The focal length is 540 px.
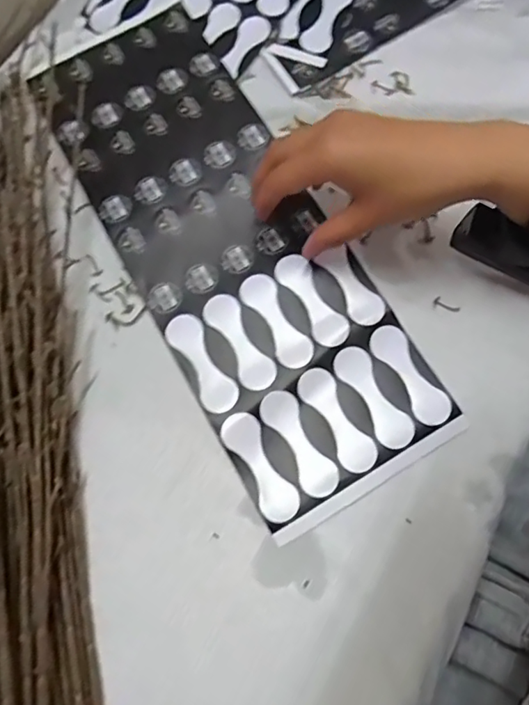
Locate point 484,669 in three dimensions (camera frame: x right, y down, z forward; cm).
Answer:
(14.2, 20.4, 34.1)

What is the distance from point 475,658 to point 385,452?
0.149 m

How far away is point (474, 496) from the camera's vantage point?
0.336m

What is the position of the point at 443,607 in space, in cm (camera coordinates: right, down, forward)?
(10.9, 15.5, 32.2)

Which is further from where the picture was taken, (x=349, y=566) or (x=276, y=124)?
(x=276, y=124)

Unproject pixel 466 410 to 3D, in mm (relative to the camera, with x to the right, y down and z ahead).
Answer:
(133, 38, 345)

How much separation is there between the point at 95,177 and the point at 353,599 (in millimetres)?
348

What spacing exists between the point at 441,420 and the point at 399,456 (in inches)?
1.43

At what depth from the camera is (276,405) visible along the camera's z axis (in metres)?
0.357

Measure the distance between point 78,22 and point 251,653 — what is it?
1.643 ft

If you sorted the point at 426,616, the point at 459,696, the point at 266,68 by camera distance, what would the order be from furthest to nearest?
the point at 266,68, the point at 459,696, the point at 426,616

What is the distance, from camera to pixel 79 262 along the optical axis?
0.396 meters

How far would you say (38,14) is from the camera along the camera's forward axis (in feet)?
1.600

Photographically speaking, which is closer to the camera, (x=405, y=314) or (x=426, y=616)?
(x=426, y=616)

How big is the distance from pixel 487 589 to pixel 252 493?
0.170m

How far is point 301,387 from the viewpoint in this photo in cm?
35.9

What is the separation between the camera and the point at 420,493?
0.338m

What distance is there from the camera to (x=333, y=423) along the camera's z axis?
1.158ft

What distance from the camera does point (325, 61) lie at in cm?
42.2

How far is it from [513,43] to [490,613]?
0.429 m

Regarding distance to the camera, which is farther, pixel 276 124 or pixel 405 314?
pixel 276 124

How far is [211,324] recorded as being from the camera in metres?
0.374

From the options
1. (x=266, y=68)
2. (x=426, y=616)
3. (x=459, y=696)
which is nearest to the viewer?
(x=426, y=616)
